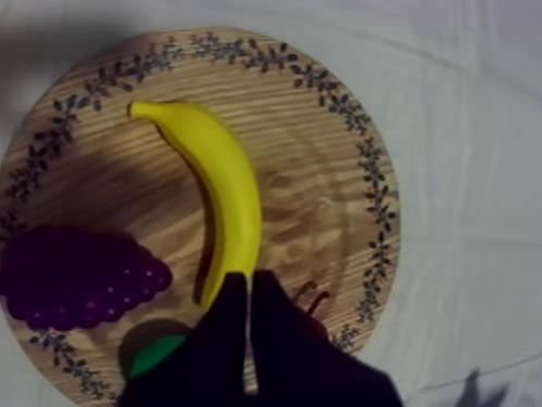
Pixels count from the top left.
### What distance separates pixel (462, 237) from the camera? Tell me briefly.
40 centimeters.

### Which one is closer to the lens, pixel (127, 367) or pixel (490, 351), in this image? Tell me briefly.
That's pixel (127, 367).

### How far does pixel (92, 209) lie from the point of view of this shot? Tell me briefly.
Pixel (92, 209) sits about 27 centimeters away.

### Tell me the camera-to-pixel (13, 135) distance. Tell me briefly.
Its depth is about 25 centimeters.

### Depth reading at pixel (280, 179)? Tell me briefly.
Depth: 32 centimeters.

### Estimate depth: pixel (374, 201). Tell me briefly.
Close to 35 centimeters.

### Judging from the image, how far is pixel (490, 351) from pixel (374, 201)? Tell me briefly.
It comes to 29 centimeters.

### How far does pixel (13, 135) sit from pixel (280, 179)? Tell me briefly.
Best guess: 20 centimeters.

